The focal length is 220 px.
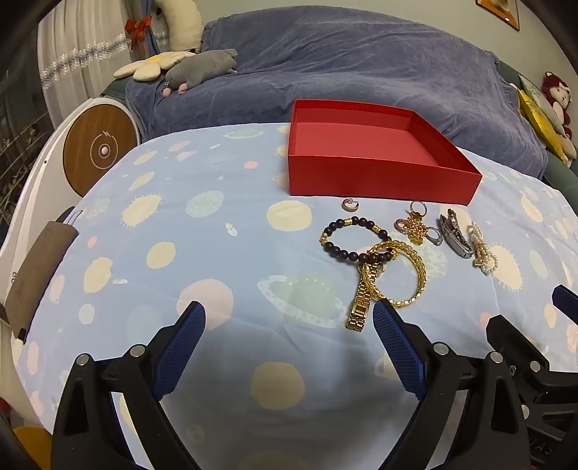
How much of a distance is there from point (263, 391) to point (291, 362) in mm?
27

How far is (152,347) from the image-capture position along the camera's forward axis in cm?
6.9

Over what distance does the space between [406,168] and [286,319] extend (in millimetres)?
185

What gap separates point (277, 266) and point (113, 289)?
6.63 inches

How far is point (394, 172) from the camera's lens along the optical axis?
0.677 feet

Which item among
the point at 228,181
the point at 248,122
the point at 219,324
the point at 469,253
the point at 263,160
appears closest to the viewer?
the point at 219,324

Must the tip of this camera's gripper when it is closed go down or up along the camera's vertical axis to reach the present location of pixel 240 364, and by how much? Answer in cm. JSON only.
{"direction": "down", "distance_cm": 4.6}

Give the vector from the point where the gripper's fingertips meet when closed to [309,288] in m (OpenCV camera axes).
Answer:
(0.014, 0.000, 0.038)

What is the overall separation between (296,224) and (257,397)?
0.503 feet

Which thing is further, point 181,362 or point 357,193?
point 357,193

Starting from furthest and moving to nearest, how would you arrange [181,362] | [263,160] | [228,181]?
[263,160] > [228,181] > [181,362]

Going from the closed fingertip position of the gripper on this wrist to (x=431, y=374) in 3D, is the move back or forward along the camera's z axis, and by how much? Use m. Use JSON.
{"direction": "back", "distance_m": 0.074}

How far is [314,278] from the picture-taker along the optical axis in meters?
0.174

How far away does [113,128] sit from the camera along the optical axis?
0.682 metres

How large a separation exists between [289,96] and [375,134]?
0.545 m

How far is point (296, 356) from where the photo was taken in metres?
0.135

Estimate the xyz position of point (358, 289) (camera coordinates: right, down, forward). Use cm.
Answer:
(5.2, 3.5, 16.5)

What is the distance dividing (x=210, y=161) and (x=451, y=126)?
90.3 centimetres

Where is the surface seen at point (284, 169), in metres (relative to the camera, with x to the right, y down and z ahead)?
(-0.008, -0.096, 0.280)

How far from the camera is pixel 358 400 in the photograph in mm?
112

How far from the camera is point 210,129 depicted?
0.409 meters

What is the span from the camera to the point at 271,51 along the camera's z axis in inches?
37.03

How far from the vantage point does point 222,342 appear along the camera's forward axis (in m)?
0.142

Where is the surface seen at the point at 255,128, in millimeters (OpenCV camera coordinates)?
(-68, -223, 390)

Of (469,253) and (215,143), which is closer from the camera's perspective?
(469,253)

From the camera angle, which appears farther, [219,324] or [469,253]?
[469,253]

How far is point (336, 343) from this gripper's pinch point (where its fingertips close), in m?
0.047
